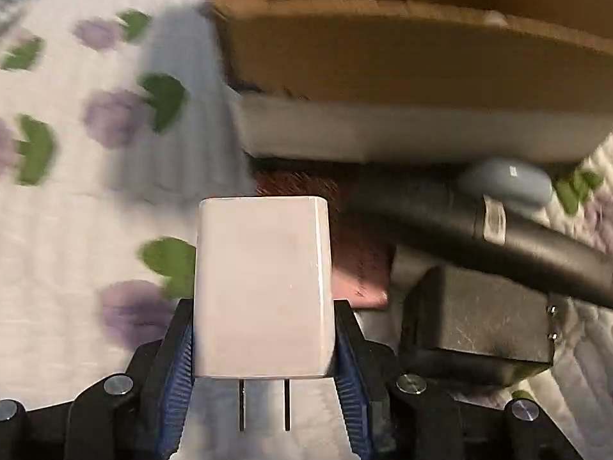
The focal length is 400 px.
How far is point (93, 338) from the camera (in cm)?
13.1
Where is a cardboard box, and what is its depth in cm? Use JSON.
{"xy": [389, 22], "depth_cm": 11.1}
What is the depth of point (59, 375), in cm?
10.7
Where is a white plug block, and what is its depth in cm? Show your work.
Location: (264, 302)
Edges: (194, 287), (331, 287)
Size in the image = 331 − 194 = 137 px
Physical size ≈ 3.4 cm
Distance = focal length × physical size ÷ size in the image = 400 × 3.4 ÷ 137 = 9.9 cm
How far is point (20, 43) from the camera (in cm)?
21.0
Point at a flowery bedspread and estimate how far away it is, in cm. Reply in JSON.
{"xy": [29, 215], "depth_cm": 14.8}
